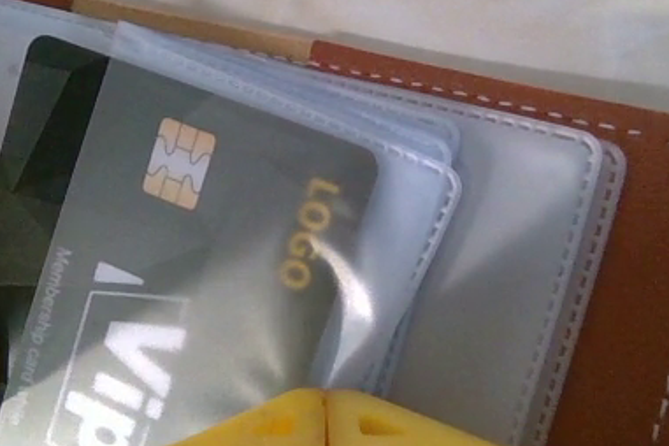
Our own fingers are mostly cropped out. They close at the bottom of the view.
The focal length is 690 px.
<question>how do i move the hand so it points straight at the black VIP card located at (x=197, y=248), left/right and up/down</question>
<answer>0.018 metres left and 0.020 metres up</answer>
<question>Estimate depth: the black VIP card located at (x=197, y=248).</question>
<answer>0.096 metres</answer>
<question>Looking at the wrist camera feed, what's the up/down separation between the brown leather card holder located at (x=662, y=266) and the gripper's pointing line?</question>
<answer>0.029 metres up</answer>
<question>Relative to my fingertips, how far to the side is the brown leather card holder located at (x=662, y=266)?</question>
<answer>0.038 metres right</answer>
